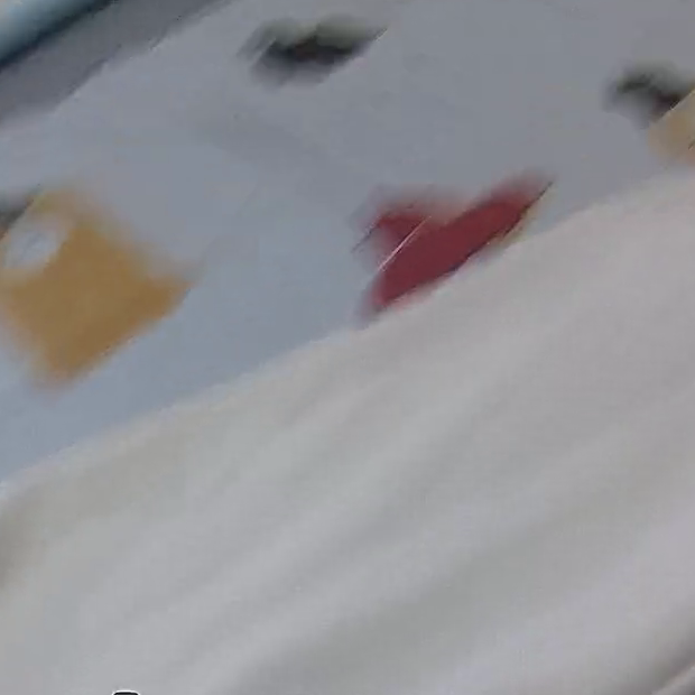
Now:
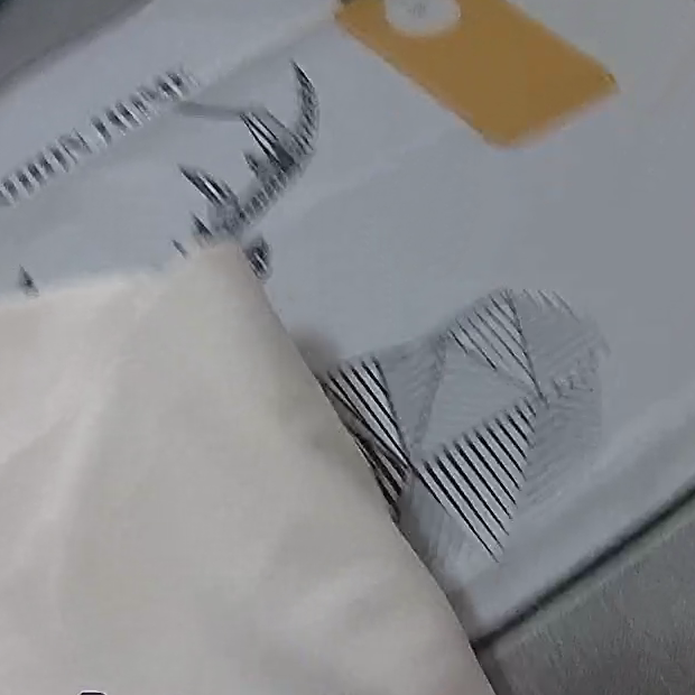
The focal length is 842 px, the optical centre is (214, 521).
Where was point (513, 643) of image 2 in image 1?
out of view
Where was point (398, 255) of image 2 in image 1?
out of view
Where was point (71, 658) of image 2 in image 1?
out of view
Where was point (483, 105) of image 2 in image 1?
[60, 339]
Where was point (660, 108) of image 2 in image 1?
[230, 305]
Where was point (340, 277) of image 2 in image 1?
out of view
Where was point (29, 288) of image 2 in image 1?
out of view
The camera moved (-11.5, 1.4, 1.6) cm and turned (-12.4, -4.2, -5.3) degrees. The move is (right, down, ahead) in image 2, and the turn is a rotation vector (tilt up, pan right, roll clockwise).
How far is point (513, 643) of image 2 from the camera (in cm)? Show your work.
Match in image 1: out of view, so can't triangulate
Depth by eye ~ 18.9 cm
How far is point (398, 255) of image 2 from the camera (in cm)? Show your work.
Match in image 1: out of view, so can't triangulate
Depth by eye ~ 23.8 cm
